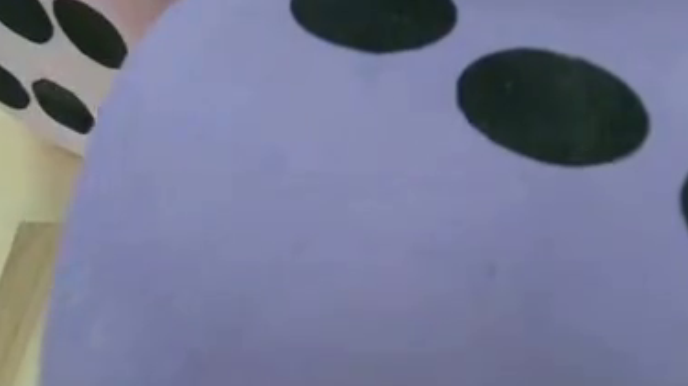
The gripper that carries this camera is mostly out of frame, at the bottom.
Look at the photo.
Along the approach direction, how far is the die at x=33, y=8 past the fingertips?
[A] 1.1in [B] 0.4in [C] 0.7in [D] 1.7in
[D]
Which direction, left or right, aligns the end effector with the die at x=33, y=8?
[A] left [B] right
[A]
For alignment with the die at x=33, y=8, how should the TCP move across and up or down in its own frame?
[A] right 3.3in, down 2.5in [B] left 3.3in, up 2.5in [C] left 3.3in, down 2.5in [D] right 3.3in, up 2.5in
[B]
